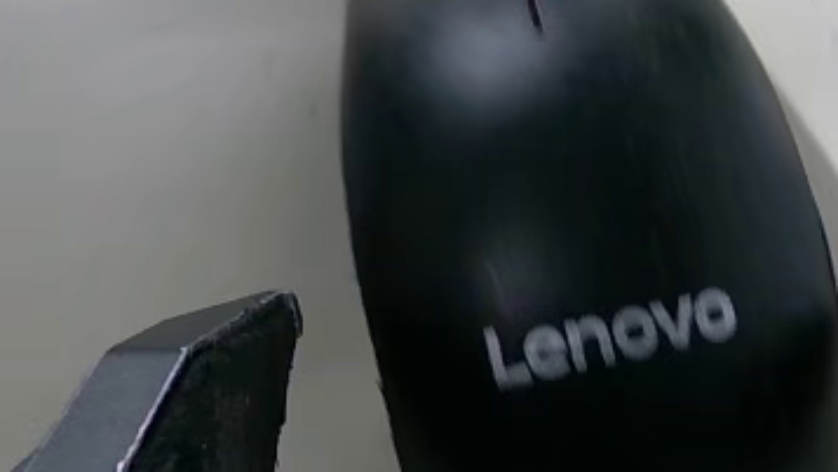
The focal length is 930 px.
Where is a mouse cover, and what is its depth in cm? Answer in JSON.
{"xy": [583, 290], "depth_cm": 10.3}
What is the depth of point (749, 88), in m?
0.135
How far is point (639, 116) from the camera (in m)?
0.119
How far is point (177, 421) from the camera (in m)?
0.069
